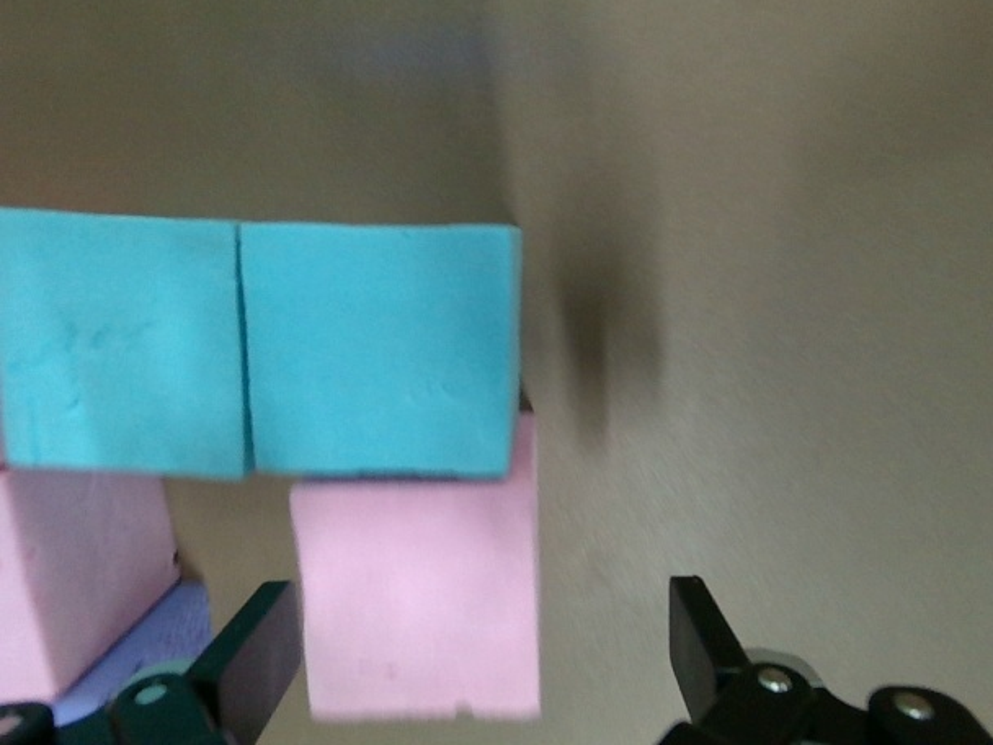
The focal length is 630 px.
**Checking: how far is the pink cube at (418, 590) from my camera right now?
1. 11in
2. 6in**
2

**Operator check: the pink cube at (418, 590) left or right of TCP?
1. left
2. right**
1

